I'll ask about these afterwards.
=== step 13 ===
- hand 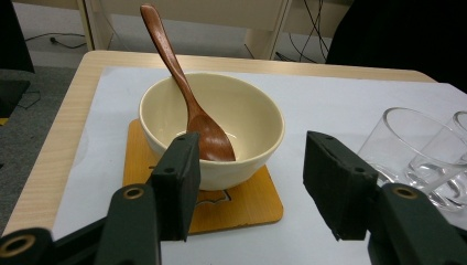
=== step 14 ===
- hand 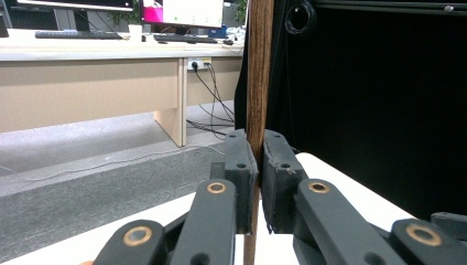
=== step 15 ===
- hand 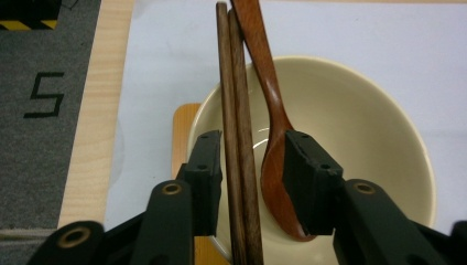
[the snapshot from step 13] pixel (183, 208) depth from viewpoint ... 7.5 centimeters
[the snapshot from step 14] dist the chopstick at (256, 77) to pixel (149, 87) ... 155.3 centimeters
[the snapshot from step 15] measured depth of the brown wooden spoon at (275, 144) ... 13.7 centimeters
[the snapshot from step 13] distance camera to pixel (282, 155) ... 27.4 centimeters
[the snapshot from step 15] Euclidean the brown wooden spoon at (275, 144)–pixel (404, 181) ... 7.0 centimeters
